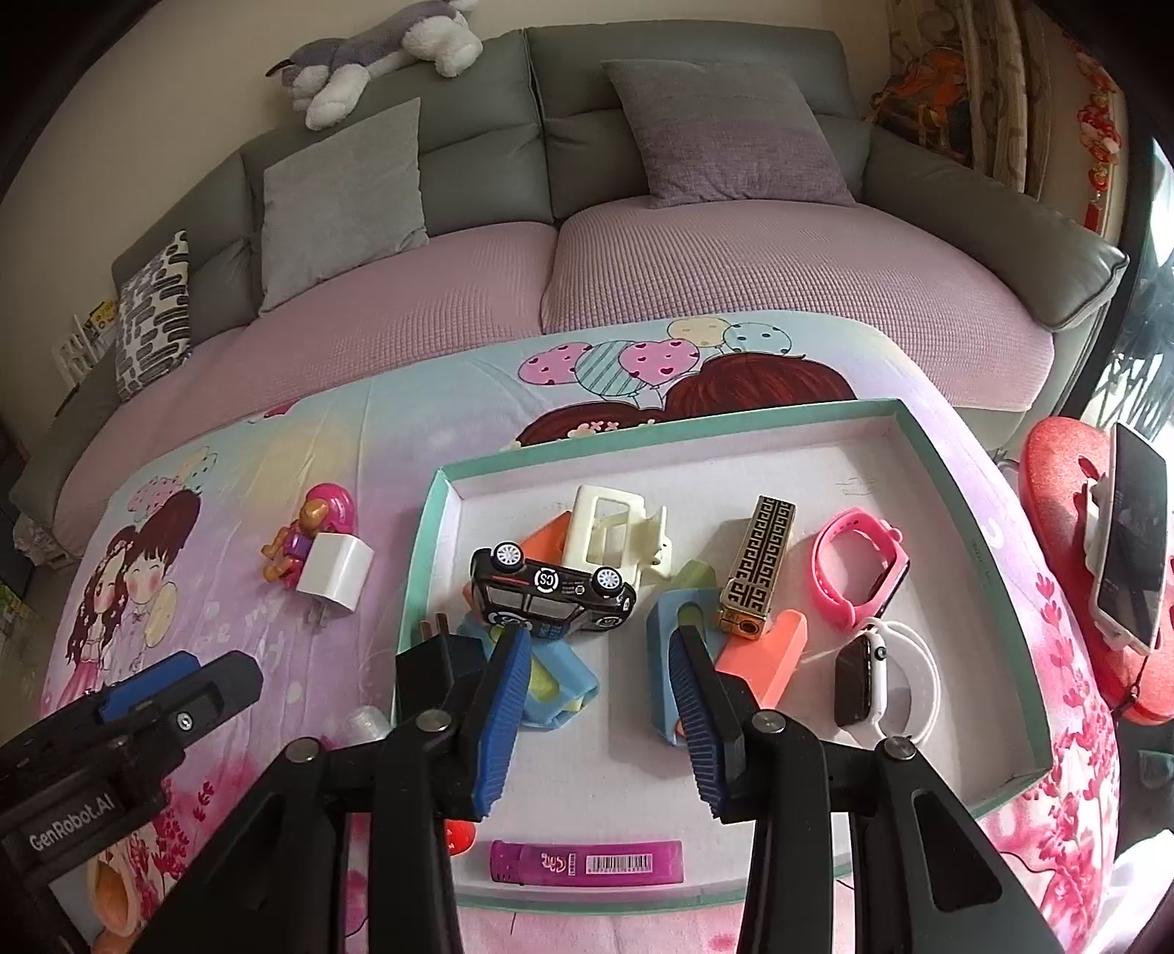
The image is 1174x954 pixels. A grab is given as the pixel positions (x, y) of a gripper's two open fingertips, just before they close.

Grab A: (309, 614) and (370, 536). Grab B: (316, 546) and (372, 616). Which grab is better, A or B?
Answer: A

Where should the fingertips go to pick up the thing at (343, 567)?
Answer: [[304, 630], [377, 525]]

